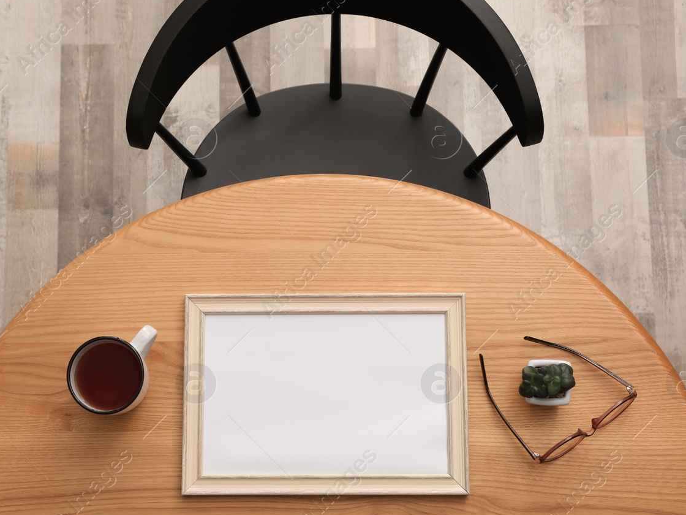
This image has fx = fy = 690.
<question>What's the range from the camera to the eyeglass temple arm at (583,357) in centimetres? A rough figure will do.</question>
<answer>79 centimetres.</answer>
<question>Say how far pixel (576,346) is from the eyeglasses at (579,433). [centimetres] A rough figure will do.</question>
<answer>10 centimetres.</answer>
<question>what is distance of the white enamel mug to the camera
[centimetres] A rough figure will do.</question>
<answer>76 centimetres.</answer>
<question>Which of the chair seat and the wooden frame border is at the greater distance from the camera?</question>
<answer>The chair seat.</answer>
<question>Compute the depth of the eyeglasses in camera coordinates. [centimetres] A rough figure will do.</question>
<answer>76 centimetres.</answer>
